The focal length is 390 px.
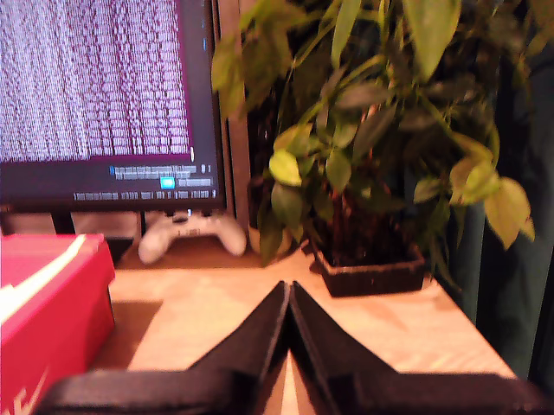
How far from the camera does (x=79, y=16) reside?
420 mm

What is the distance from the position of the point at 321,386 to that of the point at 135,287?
0.501 meters

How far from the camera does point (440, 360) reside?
1.257 ft

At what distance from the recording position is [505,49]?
385mm

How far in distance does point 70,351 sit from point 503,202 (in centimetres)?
42.1

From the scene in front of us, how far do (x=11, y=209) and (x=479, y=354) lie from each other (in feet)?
1.830

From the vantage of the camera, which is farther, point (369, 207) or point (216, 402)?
point (369, 207)

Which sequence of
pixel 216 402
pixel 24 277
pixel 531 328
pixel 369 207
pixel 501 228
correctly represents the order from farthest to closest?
pixel 531 328 > pixel 369 207 > pixel 501 228 > pixel 24 277 > pixel 216 402

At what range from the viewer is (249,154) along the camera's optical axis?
0.584m

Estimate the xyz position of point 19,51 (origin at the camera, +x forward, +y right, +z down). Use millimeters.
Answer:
(435, -290, -173)

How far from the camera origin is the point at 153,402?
0.052 metres

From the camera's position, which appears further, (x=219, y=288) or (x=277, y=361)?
(x=219, y=288)

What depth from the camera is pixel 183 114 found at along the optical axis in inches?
17.64

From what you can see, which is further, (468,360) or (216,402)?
(468,360)

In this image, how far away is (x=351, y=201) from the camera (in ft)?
1.685

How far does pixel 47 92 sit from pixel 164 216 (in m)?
0.241

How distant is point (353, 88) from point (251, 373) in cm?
36.8

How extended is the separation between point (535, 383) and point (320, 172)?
0.542 meters

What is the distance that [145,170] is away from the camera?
0.469m

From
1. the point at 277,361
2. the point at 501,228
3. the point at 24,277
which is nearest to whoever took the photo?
the point at 277,361

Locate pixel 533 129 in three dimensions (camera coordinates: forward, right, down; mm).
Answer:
(537, 341, -107)

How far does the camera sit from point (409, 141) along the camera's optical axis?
41.7 centimetres

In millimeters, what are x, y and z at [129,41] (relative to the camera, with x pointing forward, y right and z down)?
(426, -164, -179)
